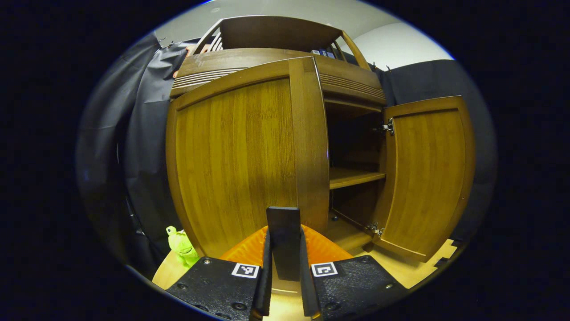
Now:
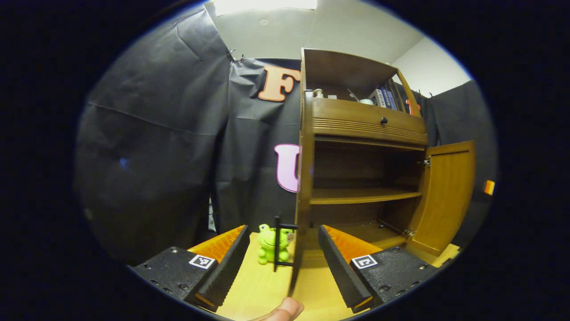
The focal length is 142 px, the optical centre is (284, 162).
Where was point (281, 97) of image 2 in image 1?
hidden
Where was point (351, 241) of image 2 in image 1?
on the gripper
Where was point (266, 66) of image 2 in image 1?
[189, 46]
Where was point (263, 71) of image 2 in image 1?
[185, 51]
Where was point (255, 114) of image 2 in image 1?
[164, 95]
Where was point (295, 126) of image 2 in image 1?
hidden
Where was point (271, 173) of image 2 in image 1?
hidden
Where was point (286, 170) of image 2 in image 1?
hidden
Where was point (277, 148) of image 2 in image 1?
hidden
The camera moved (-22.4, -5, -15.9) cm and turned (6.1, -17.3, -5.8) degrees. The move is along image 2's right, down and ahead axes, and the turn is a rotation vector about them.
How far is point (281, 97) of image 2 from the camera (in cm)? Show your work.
Match in image 1: hidden, so can't triangulate
Estimated depth ≈ 83.6 cm
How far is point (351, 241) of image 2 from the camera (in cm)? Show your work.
Match in image 1: it moves with the camera, so can't triangulate
Estimated depth ≈ 9.7 cm
